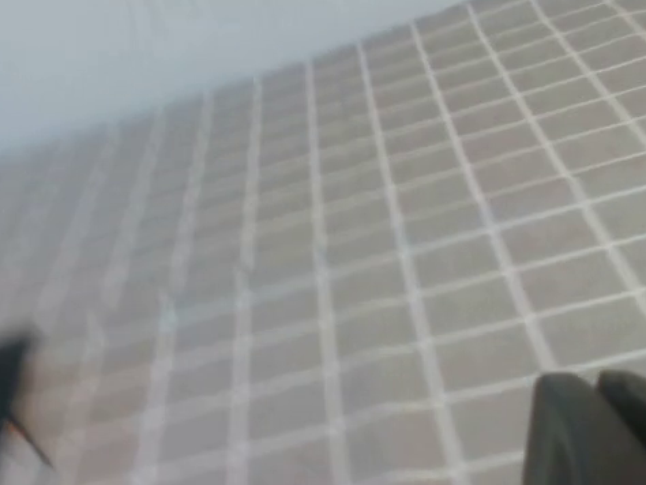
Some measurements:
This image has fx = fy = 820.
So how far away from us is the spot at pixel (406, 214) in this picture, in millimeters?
506 millimeters.
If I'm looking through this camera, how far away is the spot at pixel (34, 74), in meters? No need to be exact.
0.79 meters.
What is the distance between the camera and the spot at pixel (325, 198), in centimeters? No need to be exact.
55 centimeters.
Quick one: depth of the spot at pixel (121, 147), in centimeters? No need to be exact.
75 centimeters.
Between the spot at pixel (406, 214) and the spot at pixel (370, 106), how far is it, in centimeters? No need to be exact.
17 centimeters.
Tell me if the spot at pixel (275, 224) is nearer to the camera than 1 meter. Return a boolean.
True
